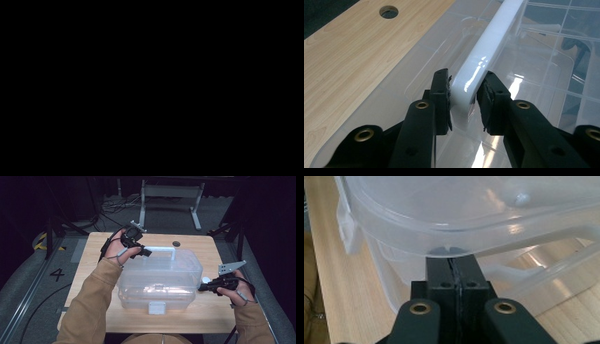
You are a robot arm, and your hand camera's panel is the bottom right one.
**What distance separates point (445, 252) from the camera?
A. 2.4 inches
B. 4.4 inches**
B. 4.4 inches

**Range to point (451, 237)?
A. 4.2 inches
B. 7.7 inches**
A. 4.2 inches

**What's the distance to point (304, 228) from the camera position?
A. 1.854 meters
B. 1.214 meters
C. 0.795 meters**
B. 1.214 meters

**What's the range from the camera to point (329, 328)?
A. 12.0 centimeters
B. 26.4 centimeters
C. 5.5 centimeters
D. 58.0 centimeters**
B. 26.4 centimeters

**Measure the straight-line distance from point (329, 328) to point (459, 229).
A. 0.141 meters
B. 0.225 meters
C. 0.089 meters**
B. 0.225 meters

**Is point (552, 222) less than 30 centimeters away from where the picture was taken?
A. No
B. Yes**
B. Yes

